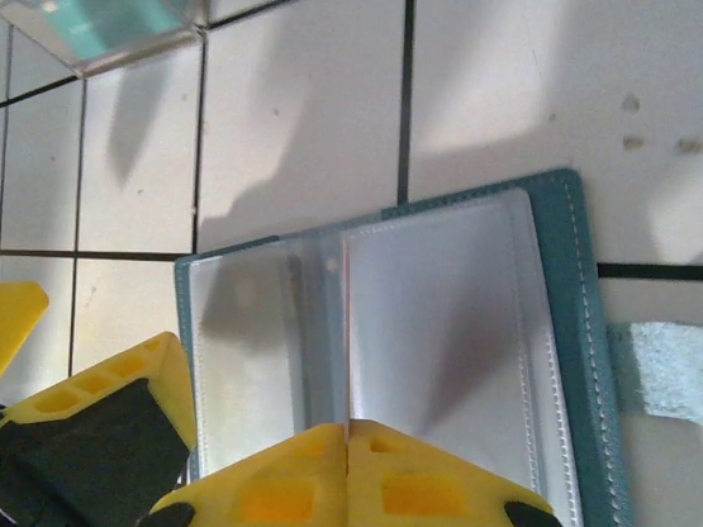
(1) Tell me: the surface at 66,316 or the surface at 393,207, which is nearer the camera?
[a] the surface at 66,316
[b] the surface at 393,207
Solution: b
(2) What is the distance between the camera and the surface at 526,237?
[a] 73 mm
[b] 135 mm
Solution: b
(3) For the log: distance between the surface at 462,208 and the surface at 393,207?
[a] 3 mm
[b] 24 mm
[c] 6 mm
[d] 12 mm
Solution: b
(4) Which is farther from the spot the photo was taken from, the surface at 462,208 or the surface at 332,181?
[a] the surface at 332,181
[b] the surface at 462,208
Solution: a
(5) depth from camera for the surface at 167,446
[a] 80 mm
[b] 157 mm
[c] 306 mm
[d] 600 mm
Solution: b
(6) Camera-to-surface at 300,265 range?
[a] 39 mm
[b] 83 mm
[c] 18 mm
[d] 178 mm
Solution: d
(7) dist the surface at 66,316 to the surface at 300,265?
[a] 172 mm
[b] 344 mm
Solution: a
